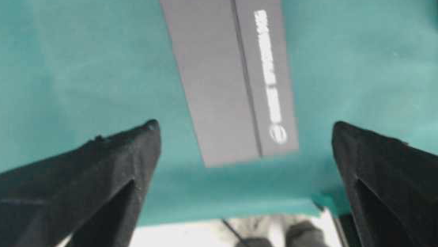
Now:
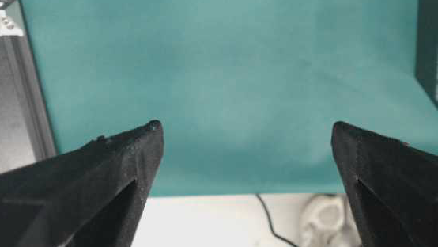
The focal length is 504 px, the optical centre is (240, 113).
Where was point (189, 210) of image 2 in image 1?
out of view
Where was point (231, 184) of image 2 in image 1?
hidden
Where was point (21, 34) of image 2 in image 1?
out of view
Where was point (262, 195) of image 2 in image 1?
out of view
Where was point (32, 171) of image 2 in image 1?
on the gripper
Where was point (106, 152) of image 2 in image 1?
on the gripper
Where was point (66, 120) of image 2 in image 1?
out of view
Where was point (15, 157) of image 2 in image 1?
out of view
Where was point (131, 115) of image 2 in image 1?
out of view
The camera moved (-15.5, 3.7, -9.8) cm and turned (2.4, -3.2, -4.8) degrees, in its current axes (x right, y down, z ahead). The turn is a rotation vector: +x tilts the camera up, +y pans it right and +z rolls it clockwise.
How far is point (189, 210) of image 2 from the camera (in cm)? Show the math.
Same point in image 1: out of view, so can't triangulate
Depth by eye: about 52.3 cm
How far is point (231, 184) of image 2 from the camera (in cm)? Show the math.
Same point in image 1: hidden, so can't triangulate
Depth by eye: about 50.2 cm
